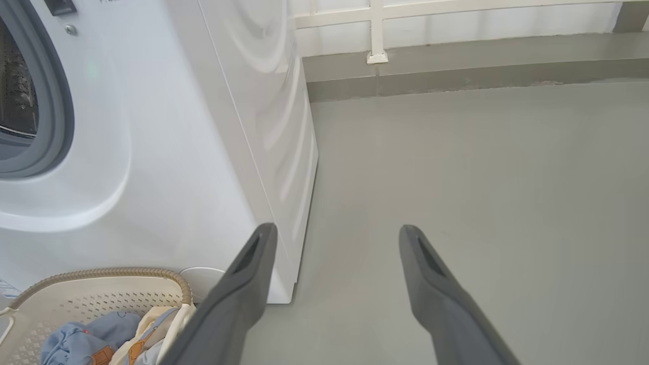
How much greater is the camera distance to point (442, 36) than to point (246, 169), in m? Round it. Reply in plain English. The gap is 0.73 metres.
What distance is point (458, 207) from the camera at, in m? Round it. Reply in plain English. 0.61 metres, roughly.
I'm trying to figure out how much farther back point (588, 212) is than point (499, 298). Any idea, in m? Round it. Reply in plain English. Roughly 0.09 metres farther from the camera.
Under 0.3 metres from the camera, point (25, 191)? No
